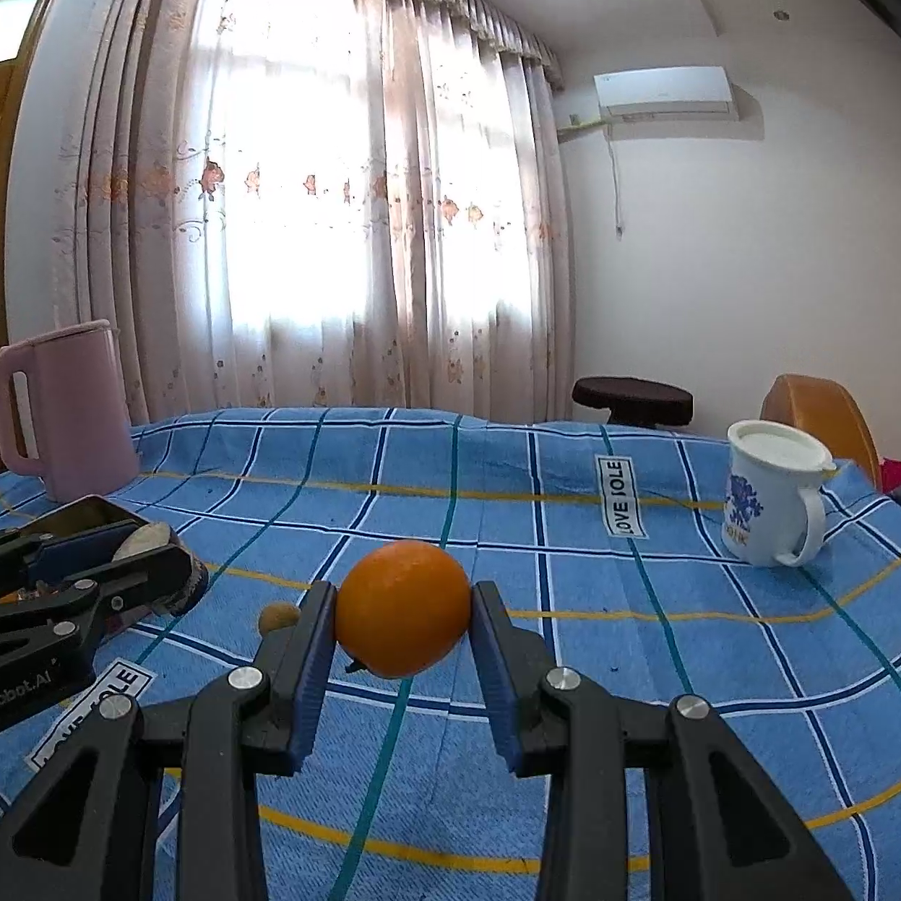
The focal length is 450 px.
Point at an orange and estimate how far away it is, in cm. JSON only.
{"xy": [404, 602], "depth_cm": 10.6}
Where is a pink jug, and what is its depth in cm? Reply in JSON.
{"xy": [71, 367], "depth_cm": 41.0}
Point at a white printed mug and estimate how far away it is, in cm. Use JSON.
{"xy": [774, 507], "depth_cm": 24.5}
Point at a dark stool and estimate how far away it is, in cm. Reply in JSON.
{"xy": [641, 403], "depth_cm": 175.7}
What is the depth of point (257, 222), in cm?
108.7
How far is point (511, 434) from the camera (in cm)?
42.1
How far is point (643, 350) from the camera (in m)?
2.121
